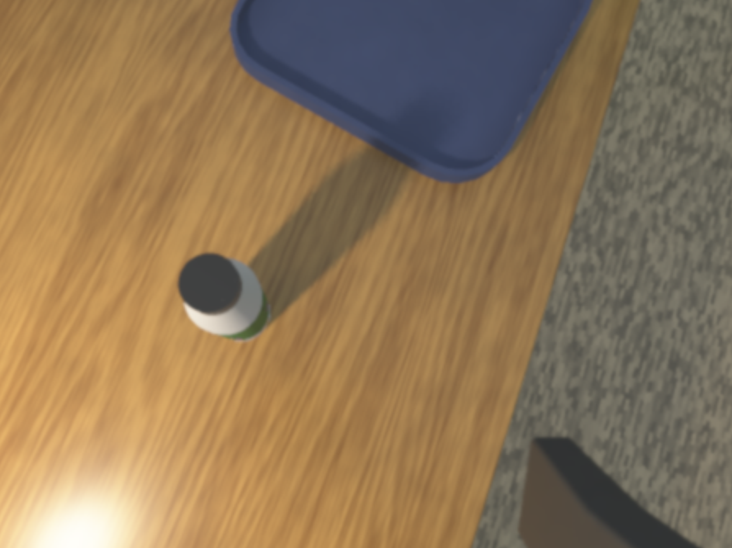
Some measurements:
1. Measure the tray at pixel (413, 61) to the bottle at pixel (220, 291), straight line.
It comes to 292 mm.
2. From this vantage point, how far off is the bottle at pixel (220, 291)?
It's roughly 225 mm from the lens.
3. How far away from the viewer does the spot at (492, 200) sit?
Somewhere near 405 mm.
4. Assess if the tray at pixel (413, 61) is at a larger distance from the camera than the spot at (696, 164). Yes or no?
no
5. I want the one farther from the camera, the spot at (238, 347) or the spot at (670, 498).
That's the spot at (670, 498).
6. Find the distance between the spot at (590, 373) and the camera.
That's 1267 mm.
